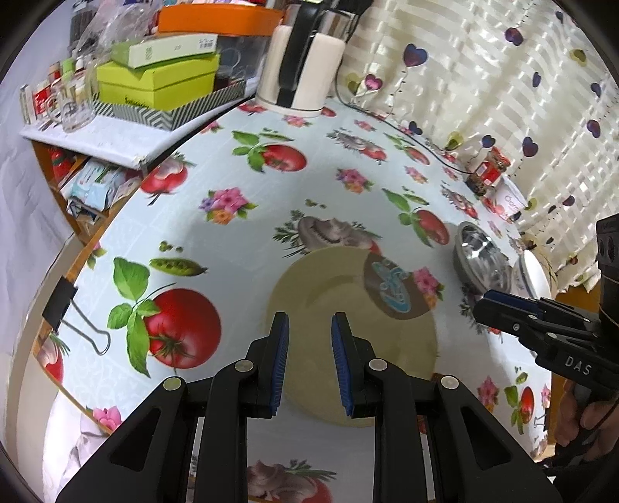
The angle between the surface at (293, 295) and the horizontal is 20°.
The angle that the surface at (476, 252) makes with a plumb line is 22°.
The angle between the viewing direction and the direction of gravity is 38°.
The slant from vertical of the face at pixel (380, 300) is 74°.
